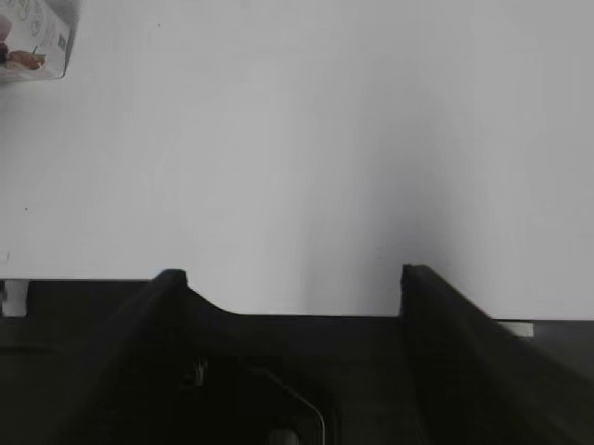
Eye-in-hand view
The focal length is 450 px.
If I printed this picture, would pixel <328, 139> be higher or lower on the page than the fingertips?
Higher.
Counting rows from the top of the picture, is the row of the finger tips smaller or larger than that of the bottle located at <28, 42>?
Larger.
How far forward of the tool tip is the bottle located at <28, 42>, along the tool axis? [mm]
259 millimetres.
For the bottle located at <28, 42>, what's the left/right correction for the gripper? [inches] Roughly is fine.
Left 7 inches.
